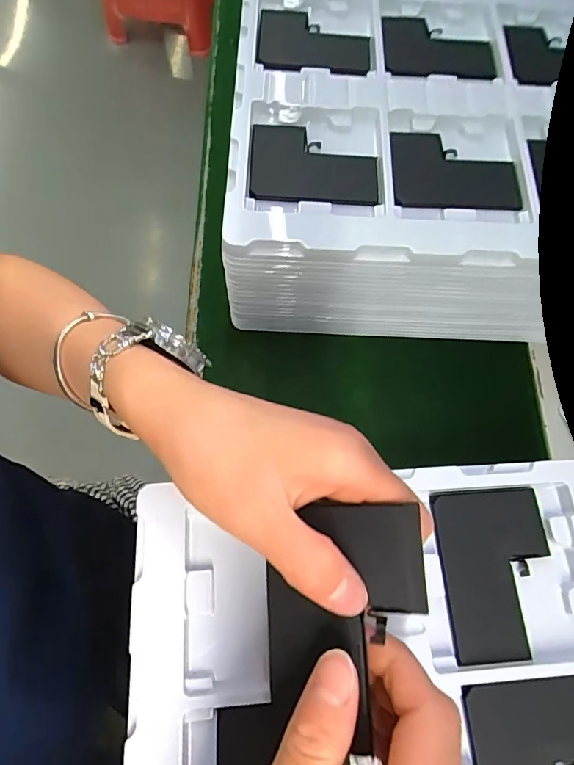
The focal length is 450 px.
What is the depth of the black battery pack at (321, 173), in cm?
32.0
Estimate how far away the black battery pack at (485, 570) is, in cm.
26.5
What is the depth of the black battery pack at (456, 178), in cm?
32.5
